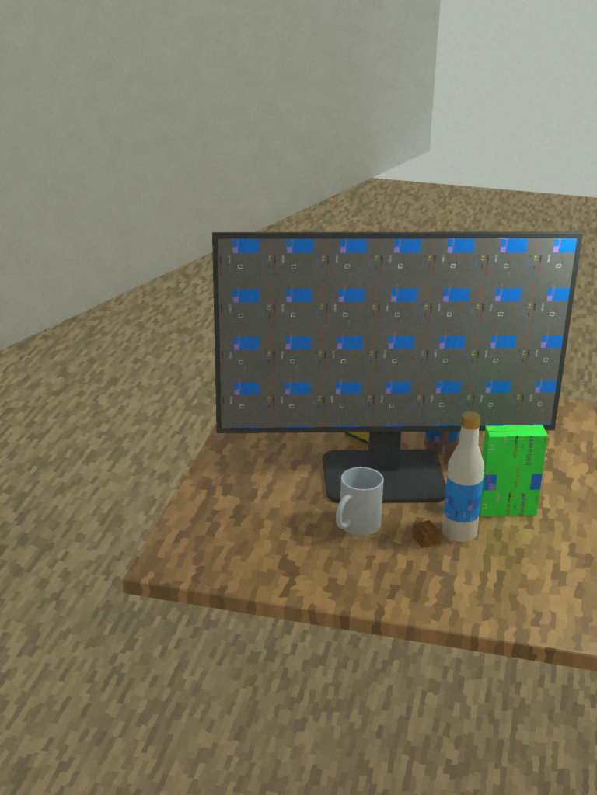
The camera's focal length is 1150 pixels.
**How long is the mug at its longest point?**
0.12 meters.

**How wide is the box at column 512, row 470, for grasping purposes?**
0.10 meters.

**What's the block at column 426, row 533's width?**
0.05 meters.

